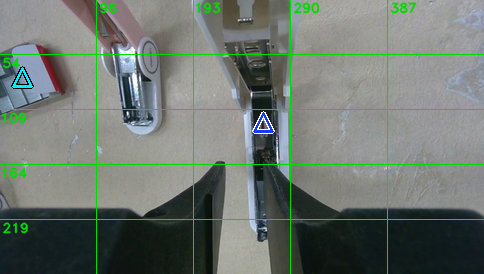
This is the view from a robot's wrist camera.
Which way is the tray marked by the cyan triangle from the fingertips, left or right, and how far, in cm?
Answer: left: 15.9 cm
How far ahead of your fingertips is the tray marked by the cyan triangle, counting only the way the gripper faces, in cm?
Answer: approximately 6.4 cm
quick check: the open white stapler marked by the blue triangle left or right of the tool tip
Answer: right
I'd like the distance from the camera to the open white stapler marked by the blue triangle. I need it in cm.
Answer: approximately 13.6 cm
